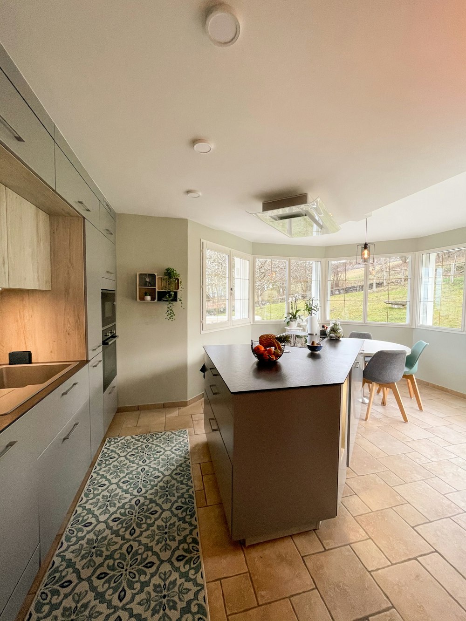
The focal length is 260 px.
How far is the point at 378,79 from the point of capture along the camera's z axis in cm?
116

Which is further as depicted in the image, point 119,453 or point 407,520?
point 119,453

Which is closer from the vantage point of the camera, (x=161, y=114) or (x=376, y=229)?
(x=161, y=114)

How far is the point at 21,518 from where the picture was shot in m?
1.15

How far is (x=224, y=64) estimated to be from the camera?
111 cm

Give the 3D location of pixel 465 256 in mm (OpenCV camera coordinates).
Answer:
(3471, -799, 3838)

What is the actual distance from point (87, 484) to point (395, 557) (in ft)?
6.93

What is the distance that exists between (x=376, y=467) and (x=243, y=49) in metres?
2.94

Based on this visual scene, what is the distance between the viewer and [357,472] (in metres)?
2.16

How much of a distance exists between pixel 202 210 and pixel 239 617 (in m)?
3.18

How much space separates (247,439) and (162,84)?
183cm

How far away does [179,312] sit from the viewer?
335cm

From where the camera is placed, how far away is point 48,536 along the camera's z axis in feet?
4.54

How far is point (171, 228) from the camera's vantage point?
10.7ft

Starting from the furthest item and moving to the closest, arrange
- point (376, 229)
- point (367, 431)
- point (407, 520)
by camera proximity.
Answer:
point (376, 229) > point (367, 431) > point (407, 520)

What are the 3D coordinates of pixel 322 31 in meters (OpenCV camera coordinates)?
(0.34, -1.05, 0.97)

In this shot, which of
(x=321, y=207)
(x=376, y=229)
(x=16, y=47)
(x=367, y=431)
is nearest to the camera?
(x=16, y=47)

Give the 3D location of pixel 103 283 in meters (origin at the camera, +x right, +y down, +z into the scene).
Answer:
(-1.27, -0.26, 2.52)

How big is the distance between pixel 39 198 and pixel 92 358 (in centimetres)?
124

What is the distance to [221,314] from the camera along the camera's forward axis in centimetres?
405

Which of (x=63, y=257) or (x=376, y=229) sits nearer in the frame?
(x=63, y=257)

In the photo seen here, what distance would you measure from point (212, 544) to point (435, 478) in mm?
1864

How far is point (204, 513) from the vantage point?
5.68 ft
